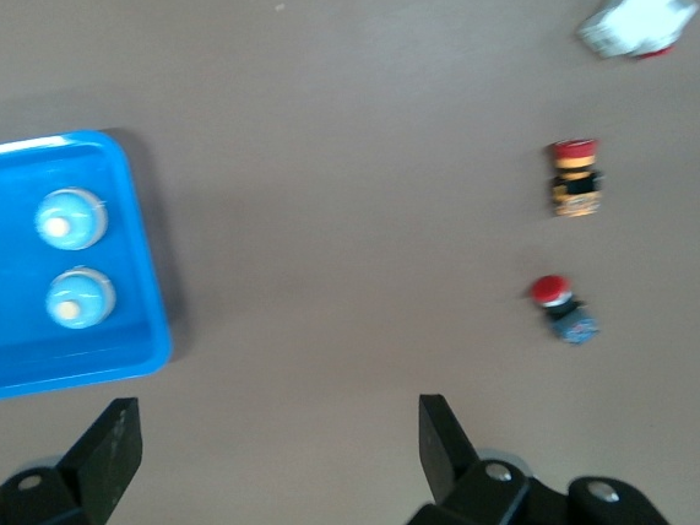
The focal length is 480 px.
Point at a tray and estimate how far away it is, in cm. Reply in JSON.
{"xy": [148, 291], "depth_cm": 48.9}
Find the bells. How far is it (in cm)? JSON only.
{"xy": [69, 217], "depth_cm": 46.1}
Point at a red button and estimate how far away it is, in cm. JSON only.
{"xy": [560, 309], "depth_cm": 52.1}
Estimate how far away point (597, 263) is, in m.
0.53
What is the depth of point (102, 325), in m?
0.53
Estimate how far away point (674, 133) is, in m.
0.50
